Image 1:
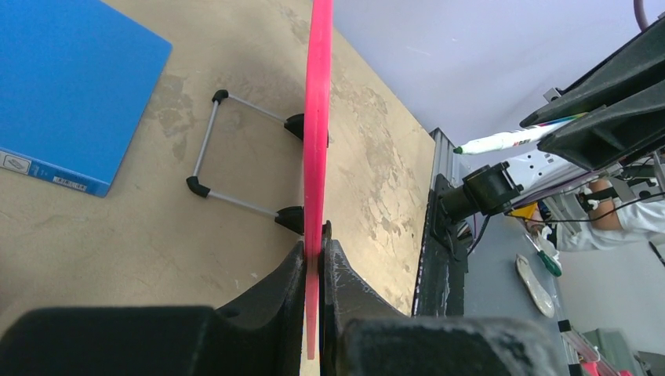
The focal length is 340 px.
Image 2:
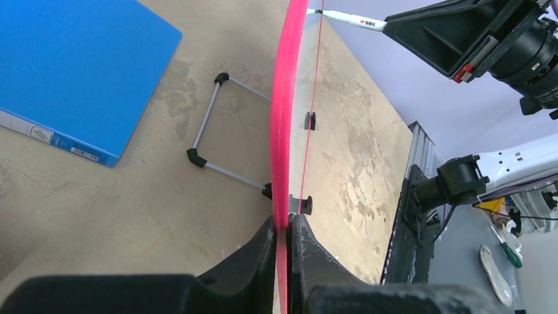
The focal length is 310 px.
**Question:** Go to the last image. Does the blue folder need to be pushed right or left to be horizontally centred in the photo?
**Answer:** right

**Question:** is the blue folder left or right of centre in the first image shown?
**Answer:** left

